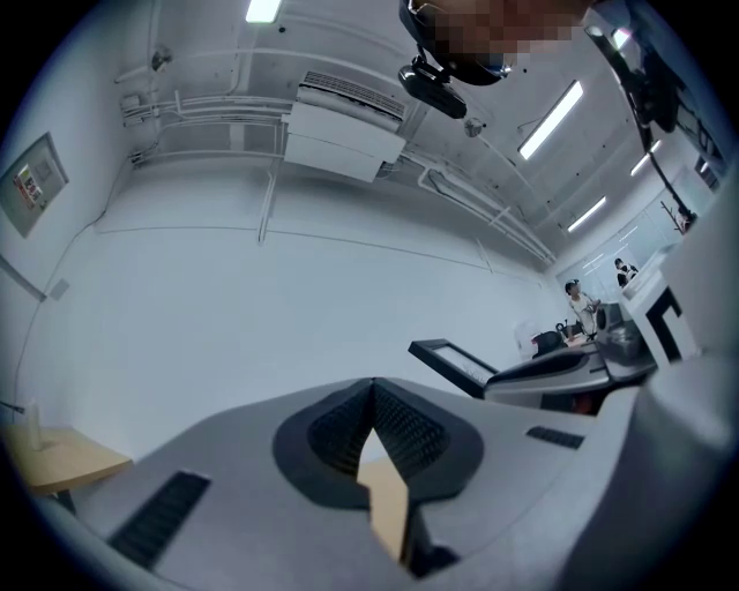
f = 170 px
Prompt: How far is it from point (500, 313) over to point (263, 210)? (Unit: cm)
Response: It's about 185.6 cm.

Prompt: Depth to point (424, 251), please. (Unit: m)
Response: Roughly 1.168 m.

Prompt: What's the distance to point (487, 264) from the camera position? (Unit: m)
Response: The depth is 1.520 m.

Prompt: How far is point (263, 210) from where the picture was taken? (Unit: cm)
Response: I'd estimate 78.1 cm.

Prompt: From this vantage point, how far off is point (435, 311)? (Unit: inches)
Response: Its depth is about 39.1 in.

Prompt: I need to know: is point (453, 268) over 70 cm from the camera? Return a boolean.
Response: true

